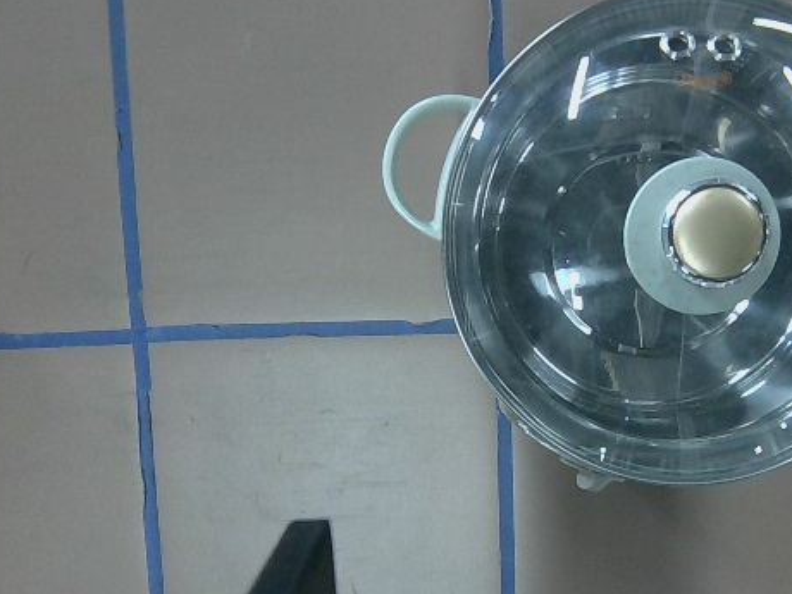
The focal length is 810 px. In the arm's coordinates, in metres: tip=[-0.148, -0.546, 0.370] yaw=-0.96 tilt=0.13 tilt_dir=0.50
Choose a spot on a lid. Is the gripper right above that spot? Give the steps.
Lid: pixel (553, 279)
Where the gripper would land: (543, 383)
Offset right in the picture ≈ 0.008 m
Offset up in the picture ≈ 0.053 m
Picture right, in the arm's axes = (cos(yaw), sin(yaw)) = (cos(-0.96), sin(-0.96)) = (0.574, -0.819)
Picture up, in the arm's axes = (-sin(yaw), cos(yaw)) = (0.819, 0.574)
Move = offset right · picture right + offset up · picture up = 0.008 · (0.574, -0.819) + 0.053 · (0.819, 0.574) = (0.048, 0.024) m
Goal = tip + move = (-0.148, -0.546) + (0.048, 0.024) = (-0.100, -0.522) m
Distance to move = √(0.048² + 0.024²) = 0.054 m
Lined up (within 0.02 m)? 0.054 ≥ 0.02, so no
